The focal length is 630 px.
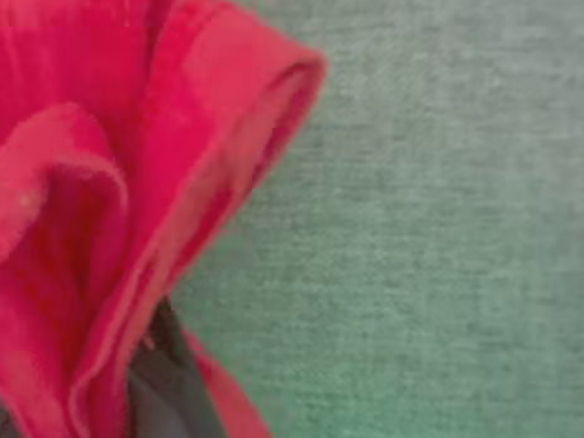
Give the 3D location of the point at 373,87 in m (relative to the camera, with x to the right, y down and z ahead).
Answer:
(0.011, -0.020, 0.102)

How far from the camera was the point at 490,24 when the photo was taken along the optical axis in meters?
0.104

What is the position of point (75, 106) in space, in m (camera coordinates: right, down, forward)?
(-0.028, -0.015, 0.079)

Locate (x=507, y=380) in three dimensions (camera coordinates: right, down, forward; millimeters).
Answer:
(31, 24, 108)

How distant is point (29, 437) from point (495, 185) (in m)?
0.076

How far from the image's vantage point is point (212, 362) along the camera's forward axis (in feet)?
0.325

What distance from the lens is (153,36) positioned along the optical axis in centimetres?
8.3

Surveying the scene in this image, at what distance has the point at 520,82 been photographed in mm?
105

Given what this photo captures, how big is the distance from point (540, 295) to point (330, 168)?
0.036 metres

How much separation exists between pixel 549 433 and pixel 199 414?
0.202ft

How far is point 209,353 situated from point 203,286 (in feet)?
0.035

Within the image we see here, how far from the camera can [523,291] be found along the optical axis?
0.351 feet

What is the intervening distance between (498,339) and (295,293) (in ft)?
0.099

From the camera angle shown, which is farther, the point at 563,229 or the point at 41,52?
the point at 563,229

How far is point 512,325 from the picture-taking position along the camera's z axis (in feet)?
0.352

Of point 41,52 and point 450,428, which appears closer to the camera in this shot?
point 41,52

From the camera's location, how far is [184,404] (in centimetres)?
7.1

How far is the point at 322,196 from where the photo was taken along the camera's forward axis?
10.1 centimetres

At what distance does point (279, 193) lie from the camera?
10.0cm
